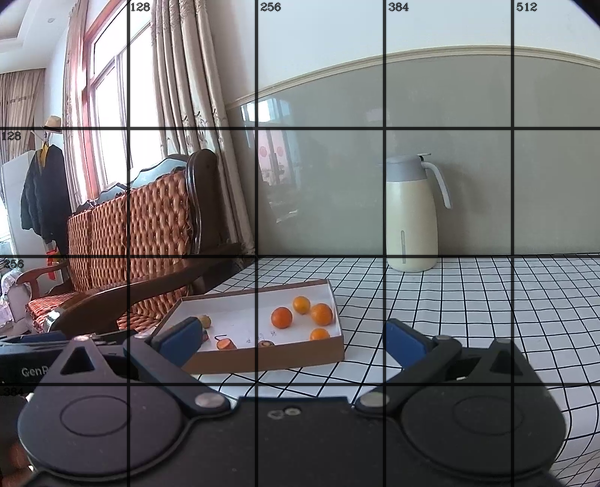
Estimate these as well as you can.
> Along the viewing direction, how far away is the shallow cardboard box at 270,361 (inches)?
It's 15.0 inches away.
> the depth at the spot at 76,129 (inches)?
Looks like 56.5 inches.
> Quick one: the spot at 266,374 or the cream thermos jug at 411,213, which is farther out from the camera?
I'd go with the cream thermos jug at 411,213.
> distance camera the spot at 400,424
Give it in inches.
Estimated at 1.9 inches.
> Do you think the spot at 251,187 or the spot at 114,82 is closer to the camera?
It looks like the spot at 251,187 is nearer.
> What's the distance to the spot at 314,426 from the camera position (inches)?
The camera is 1.9 inches from the spot at 314,426.
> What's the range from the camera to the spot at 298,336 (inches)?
About 18.1 inches from the camera.
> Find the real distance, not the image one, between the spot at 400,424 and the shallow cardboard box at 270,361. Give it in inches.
Somewhere around 14.1 inches.
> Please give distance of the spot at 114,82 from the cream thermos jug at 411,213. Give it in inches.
About 76.8 inches, straight-line.
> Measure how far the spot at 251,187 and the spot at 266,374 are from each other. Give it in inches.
Straight line: 27.2 inches.
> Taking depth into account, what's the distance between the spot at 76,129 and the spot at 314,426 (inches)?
I get 91.6 inches.
